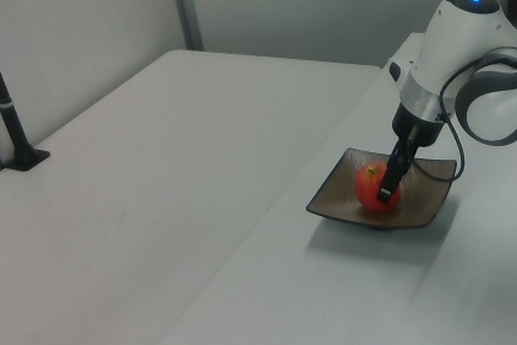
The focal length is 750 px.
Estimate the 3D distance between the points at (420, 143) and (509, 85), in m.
0.223
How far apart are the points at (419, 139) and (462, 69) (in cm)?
13.8
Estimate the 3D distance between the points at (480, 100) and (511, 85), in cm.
4.2
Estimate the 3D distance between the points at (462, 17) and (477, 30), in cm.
2.5
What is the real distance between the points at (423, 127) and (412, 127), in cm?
1.7
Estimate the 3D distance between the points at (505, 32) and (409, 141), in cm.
21.9
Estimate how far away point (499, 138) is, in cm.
96.3
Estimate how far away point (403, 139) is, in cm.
112.4
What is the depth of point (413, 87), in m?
1.062
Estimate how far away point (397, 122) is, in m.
1.121
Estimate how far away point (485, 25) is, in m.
0.976
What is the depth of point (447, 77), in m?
1.032
